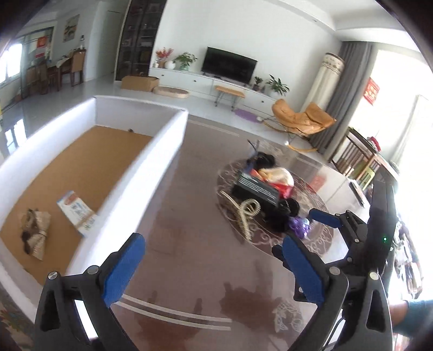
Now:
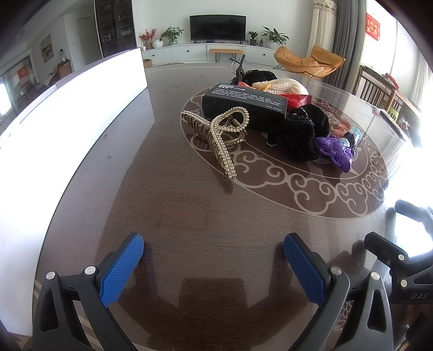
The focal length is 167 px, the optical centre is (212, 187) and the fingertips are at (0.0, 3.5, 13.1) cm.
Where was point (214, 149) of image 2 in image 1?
[239, 222]
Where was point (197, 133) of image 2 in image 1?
[226, 206]
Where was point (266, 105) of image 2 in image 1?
[268, 198]
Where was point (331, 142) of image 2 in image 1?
[297, 222]
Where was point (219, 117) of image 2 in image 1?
[244, 203]
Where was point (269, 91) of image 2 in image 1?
[269, 181]
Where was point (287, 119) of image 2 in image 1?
[277, 208]
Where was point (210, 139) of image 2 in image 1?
[238, 216]
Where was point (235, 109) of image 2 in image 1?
[252, 200]
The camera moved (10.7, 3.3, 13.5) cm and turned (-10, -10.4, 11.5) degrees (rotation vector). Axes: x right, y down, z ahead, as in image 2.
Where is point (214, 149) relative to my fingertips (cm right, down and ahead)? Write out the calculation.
Same point in image 1: (239, 222)
Lens distortion: small
Corrected for the turn = (239, 222) rotated by (10, 10.4, -11.5) degrees = (274, 184)
Disparity in x = 274 - 214 = 60 px
Pixels from centre = 274 - 212 = 62 px
Depth = (focal length * move right - pixels from centre * move ahead) / disparity = (167 * 10.7 - 62 * 13.5) / 60 = (1786.9 - 837) / 60 = 949.9 / 60 = 15.8 cm
Right of the camera = (x - centre x) * depth / focal length = (214 - 212) * 15.8 / 167 = 0.2 cm
Down from the camera = (y - centre y) * depth / focal length = (149 - 187) * 15.8 / 167 = -3.6 cm
From the fingertips = (right, down, depth) - fingertips = (0.2, -3.6, 15.8) - (0.0, 3.5, 13.1) = (0.2, -7.1, 2.7) cm
Between the fingers? no
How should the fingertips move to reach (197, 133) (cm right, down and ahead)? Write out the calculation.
Same point in image 1: (226, 206)
Lens distortion: small
Corrected for the turn = (226, 206) rotated by (10, 10.4, -11.5) degrees = (258, 171)
Disparity in x = 258 - 197 = 61 px
Pixels from centre = 258 - 212 = 46 px
Depth = (focal length * move right - pixels from centre * move ahead) / disparity = (167 * 10.7 - 46 * 13.5) / 61 = (1786.9 - 621) / 61 = 1165.9 / 61 = 19.1 cm
Right of the camera: about -1.8 cm
Down from the camera: about -6.4 cm
From the fingertips = (right, down, depth) - fingertips = (-1.8, -6.4, 19.1) - (0.0, 3.5, 13.1) = (-1.8, -9.9, 6.0) cm
Between the fingers? no
